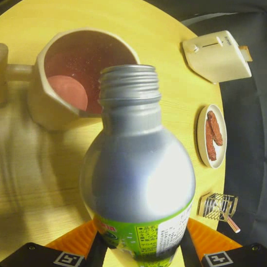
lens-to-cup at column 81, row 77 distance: 209 mm
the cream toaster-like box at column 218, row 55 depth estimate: 333 mm
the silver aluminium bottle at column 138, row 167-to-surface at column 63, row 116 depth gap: 58 mm
